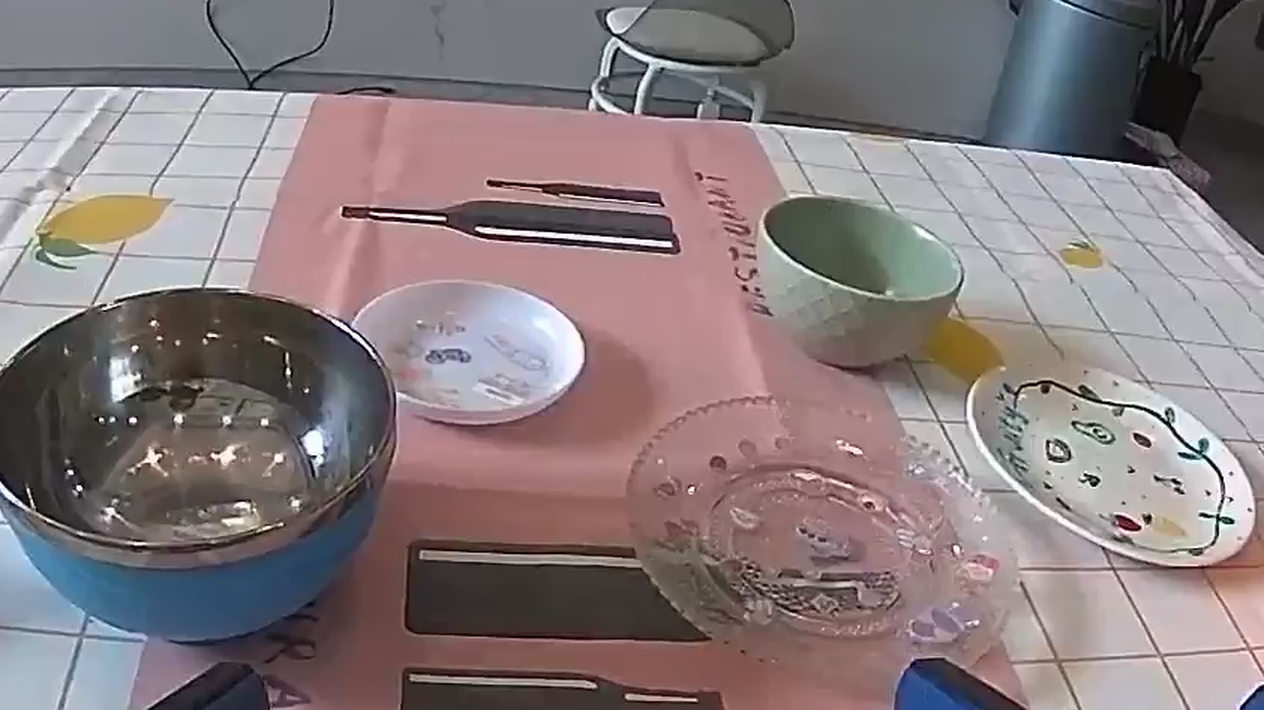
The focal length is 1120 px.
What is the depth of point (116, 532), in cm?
30.9
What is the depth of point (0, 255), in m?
0.493
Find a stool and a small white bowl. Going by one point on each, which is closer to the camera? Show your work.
Stool: pixel (711, 35), depth ≈ 154.1 cm
Small white bowl: pixel (470, 352), depth ≈ 47.3 cm
Compare the depths: 47.3 < 154.1
Closer: small white bowl
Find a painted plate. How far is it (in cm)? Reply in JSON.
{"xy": [1095, 447], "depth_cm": 47.2}
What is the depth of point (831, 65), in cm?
186.8
